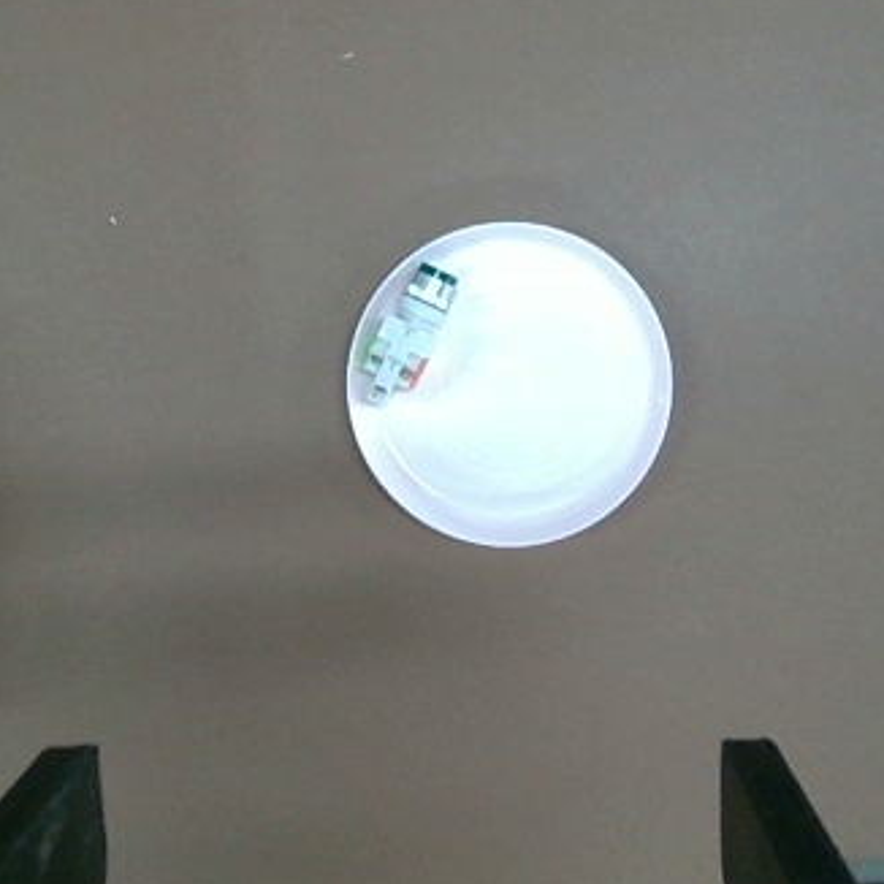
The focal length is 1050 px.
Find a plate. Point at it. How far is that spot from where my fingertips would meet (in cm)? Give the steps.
Where the fingertips would meet: pixel (411, 763), depth ≈ 16.4 cm
Plate: pixel (532, 429), depth ≈ 61.1 cm
Ahead = object depth - fingertip depth = 61.1 - 16.4 = 44.7 cm
Right of the fingertips ≈ 4.1 cm
Down from the fingertips ≈ -3.2 cm
Distance = sqrt(ahead^2 + right^2 + down^2) = sqrt(44.7^2 + 4.1^2 + (-3.2)^2) = 45.0 cm
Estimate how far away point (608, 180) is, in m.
0.606
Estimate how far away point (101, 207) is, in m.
0.614
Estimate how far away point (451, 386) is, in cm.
61.1
